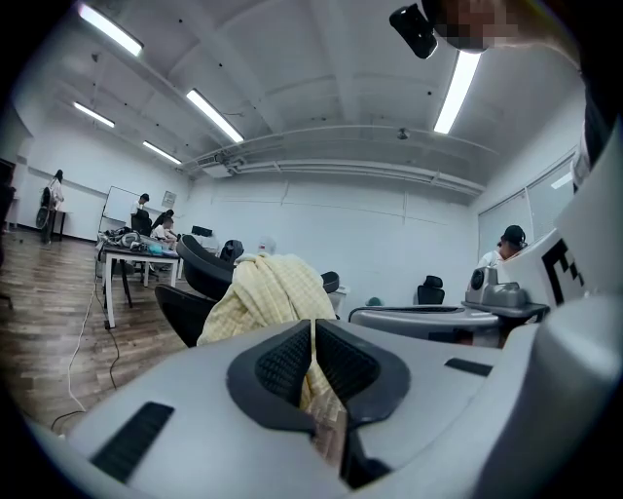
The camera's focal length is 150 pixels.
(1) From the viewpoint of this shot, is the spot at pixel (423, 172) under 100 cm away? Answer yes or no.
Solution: No
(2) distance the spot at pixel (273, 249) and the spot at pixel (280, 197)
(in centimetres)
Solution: 113.1 cm
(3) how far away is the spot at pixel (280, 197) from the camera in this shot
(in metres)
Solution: 3.034 m
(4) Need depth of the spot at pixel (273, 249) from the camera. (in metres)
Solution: 2.880 m
